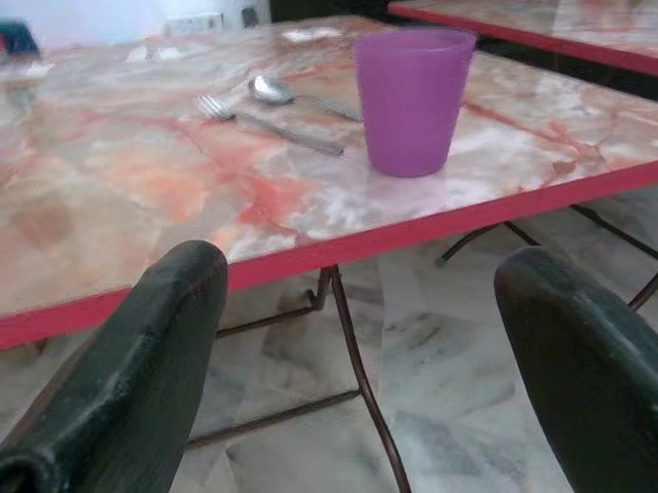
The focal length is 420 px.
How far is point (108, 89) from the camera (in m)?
0.535
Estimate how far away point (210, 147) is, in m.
0.343
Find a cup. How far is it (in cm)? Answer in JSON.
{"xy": [411, 101], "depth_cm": 24.0}
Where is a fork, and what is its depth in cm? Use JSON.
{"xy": [262, 120], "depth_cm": 38.8}
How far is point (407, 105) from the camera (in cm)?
24.2
